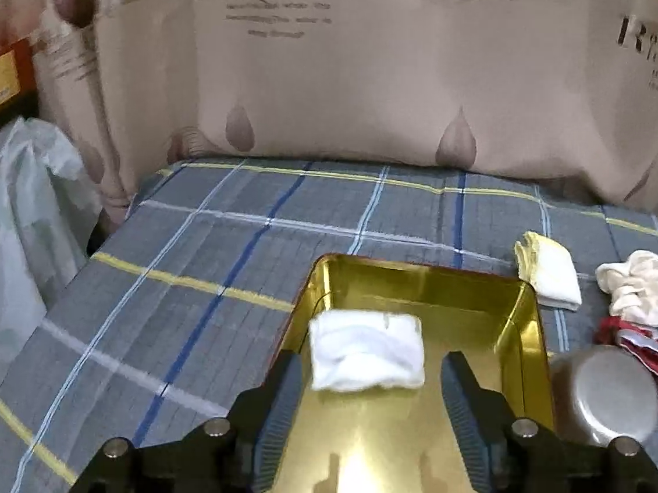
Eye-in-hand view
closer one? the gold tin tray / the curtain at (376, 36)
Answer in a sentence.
The gold tin tray is the nearer one.
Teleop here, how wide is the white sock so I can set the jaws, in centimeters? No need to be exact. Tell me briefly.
Roughly 8 cm.
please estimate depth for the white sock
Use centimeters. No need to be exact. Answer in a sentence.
I'd estimate 24 cm.
